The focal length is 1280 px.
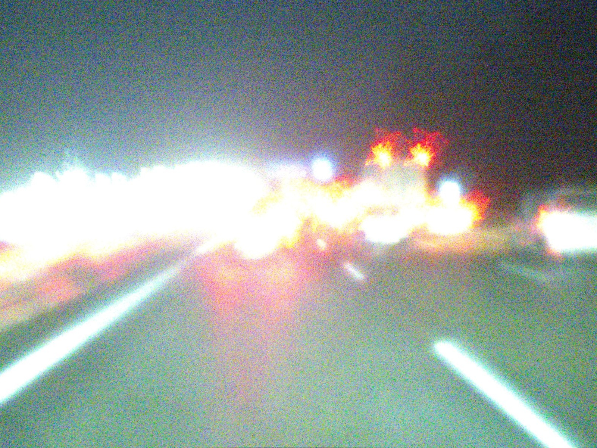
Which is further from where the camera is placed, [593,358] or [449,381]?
[593,358]

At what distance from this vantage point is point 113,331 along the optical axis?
15.5m

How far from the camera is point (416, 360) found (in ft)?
41.2

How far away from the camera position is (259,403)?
9915mm

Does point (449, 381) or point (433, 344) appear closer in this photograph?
point (449, 381)

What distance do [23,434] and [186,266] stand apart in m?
20.4

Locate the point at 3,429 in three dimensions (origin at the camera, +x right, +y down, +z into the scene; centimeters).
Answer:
(-199, 137, 858)

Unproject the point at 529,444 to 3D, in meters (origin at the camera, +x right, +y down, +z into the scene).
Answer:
(1.53, 1.44, 8.46)

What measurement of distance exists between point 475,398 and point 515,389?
40 cm

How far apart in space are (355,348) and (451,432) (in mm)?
4858

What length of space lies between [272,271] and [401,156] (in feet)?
147

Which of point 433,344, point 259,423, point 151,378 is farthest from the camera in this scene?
point 433,344

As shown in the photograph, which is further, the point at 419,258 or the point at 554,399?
the point at 419,258

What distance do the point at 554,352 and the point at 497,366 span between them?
1465 millimetres

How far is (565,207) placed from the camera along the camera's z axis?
1186 inches

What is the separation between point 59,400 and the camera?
10075 millimetres

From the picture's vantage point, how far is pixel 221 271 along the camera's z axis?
2903 cm

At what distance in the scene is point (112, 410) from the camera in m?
9.59

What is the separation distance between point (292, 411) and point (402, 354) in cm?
361

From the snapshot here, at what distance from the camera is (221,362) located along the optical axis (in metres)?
12.3

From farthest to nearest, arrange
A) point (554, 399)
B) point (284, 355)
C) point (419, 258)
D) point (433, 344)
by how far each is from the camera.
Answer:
point (419, 258), point (433, 344), point (284, 355), point (554, 399)

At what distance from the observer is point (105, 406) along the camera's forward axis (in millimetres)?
9599

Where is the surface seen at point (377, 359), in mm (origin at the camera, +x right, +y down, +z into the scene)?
(792, 1346, 12810)
